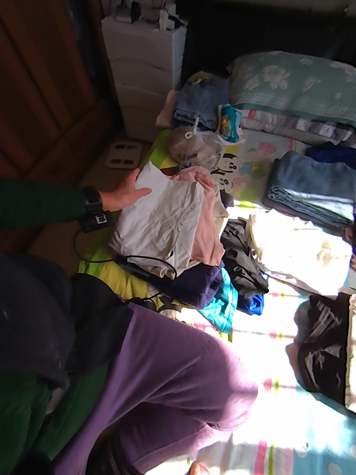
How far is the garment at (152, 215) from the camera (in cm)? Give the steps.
Edges: (196, 182), (154, 275)
Real size ≈ 29.2 cm
Apparent size = √((196 − 154)² + (275 − 182)²) = 102 px
Focal length ≈ 180 px
Distance from the camera = focal length × real size / apparent size = 180 × 29.2 / 102 = 51.5 cm
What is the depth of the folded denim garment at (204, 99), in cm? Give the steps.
Edges: (212, 74), (212, 131)
Real size ≈ 28.8 cm
Apparent size = 131 − 74 = 57 px
Distance from the camera = focal length × real size / apparent size = 180 × 28.8 / 57 = 90.9 cm
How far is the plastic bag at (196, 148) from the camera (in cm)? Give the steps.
Edges: (173, 130), (216, 168)
Real size ≈ 25.8 cm
Apparent size = √((216 − 173)² + (168 − 130)²) = 57 px
Distance from the camera = focal length × real size / apparent size = 180 × 25.8 / 57 = 81.5 cm
